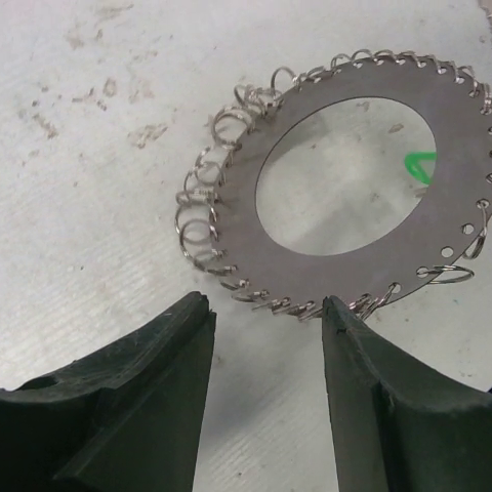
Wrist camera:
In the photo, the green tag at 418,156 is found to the right of the gripper.
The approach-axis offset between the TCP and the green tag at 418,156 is 138 millimetres.
